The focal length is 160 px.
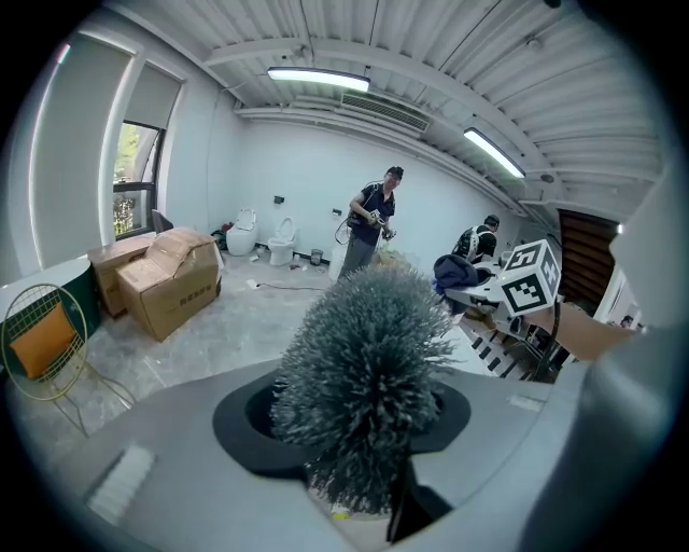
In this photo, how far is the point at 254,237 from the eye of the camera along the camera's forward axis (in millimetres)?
2728

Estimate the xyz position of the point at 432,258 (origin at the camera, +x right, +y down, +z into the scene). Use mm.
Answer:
(1853, -343, 3193)

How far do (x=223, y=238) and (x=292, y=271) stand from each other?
154.2 cm

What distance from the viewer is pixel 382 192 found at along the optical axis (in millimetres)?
1534

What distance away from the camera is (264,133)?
7.389ft

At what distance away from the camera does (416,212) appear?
9.417 feet

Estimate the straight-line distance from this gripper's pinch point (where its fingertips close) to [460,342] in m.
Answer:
1.246

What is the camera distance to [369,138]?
231.7 cm

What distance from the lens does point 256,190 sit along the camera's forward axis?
264.7 cm

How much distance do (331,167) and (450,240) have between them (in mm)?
2804

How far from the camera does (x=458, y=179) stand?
2.640 metres

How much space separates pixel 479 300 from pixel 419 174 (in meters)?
3.277

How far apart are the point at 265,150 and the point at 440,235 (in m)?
3.792

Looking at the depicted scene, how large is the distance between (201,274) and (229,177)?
7.785 feet

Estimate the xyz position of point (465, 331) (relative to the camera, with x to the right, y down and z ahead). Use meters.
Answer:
(2.125, 1.005, 2.391)

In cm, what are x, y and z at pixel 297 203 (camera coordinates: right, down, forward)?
(-86.3, -131.2, 279.8)

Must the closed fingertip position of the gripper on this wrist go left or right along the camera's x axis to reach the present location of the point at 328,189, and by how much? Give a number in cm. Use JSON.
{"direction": "left", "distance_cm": 29.0}

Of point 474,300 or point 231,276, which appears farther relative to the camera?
point 231,276

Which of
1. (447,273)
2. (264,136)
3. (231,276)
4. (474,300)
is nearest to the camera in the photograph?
(474,300)

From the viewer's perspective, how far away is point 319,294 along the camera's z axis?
2045 mm

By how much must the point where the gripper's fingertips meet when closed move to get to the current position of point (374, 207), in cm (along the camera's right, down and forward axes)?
(29.0, -72.8, 145.0)

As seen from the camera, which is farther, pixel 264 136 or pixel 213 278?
pixel 264 136

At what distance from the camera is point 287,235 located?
2.696m

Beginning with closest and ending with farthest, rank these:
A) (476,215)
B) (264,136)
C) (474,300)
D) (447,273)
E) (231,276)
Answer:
(474,300) → (447,273) → (231,276) → (264,136) → (476,215)

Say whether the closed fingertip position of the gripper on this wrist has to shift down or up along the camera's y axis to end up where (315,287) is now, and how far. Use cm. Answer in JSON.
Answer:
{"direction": "down", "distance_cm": 13.0}

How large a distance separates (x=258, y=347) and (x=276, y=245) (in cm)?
170.6

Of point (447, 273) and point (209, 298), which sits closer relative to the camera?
point (447, 273)
